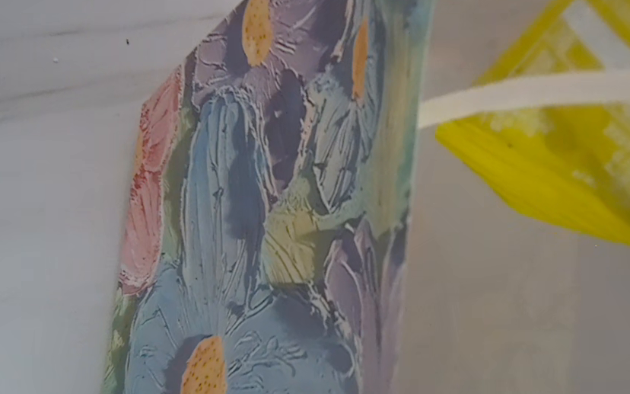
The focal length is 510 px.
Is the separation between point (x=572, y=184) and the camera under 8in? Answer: yes
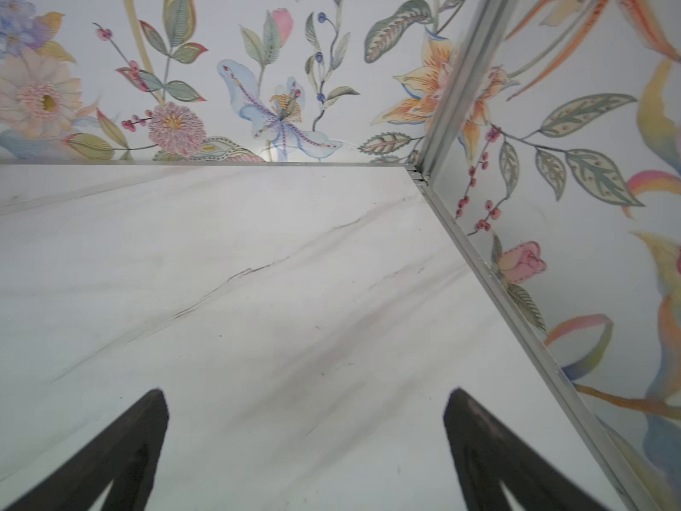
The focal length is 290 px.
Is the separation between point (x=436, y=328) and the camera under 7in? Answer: no
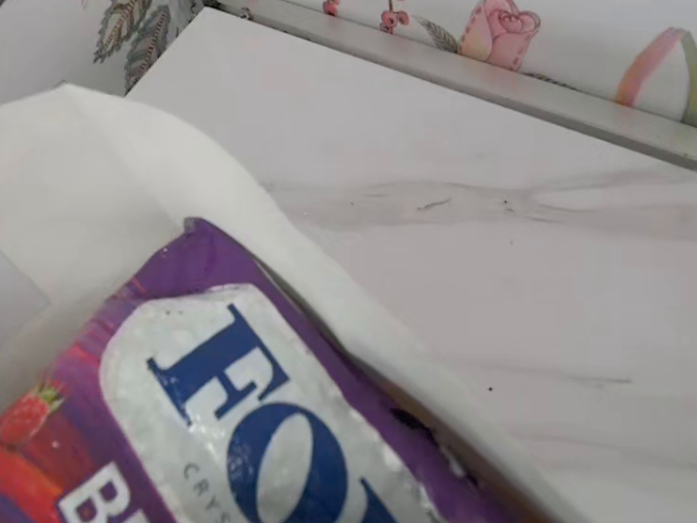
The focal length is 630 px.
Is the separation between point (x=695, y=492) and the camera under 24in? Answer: yes
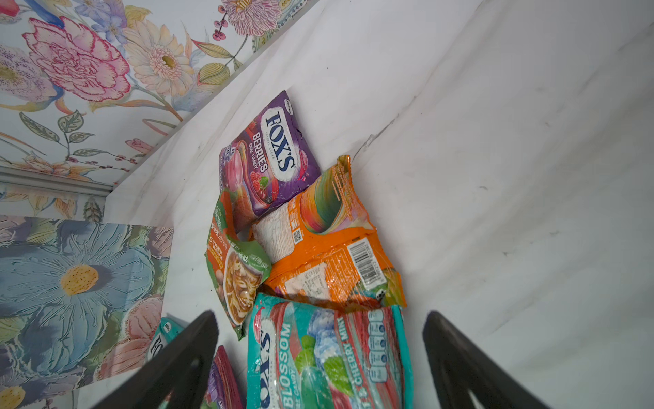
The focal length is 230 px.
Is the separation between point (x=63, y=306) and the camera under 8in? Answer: no
